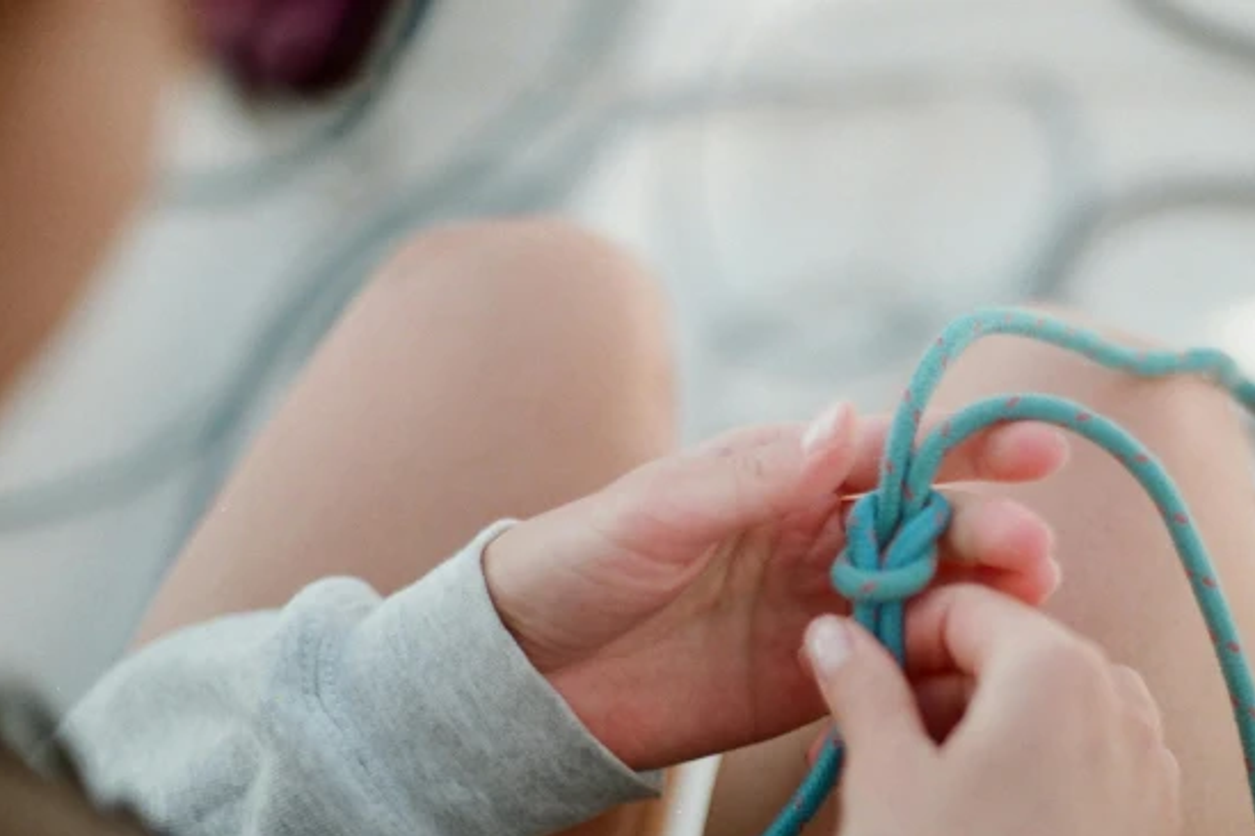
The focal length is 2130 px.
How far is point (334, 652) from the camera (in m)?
0.631
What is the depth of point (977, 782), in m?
0.528
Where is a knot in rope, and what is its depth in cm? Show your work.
Pixel: (890, 553)
Opposite edges: (851, 606), (936, 492)
Span in the image = √((936 - 851)² + (606 - 492)²) = 142 px
True span ≈ 4.0 cm
Distance = focal length · true span / span in the image = 2130 · 4.0 / 142 = 60.0 cm
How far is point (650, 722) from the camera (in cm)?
65.4
